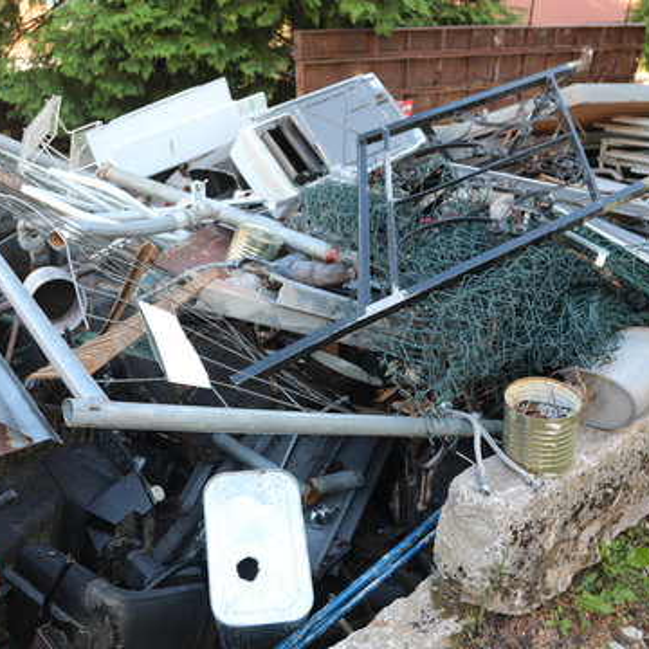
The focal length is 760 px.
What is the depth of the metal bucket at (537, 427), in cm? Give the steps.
Edge pixels: (542, 377), (542, 477)
True size ≈ 35.1 cm
Apparent size = 477 - 377 = 100 px
Depth = focal length × true size / apparent size = 760 × 35.1 / 100 = 266.8 cm
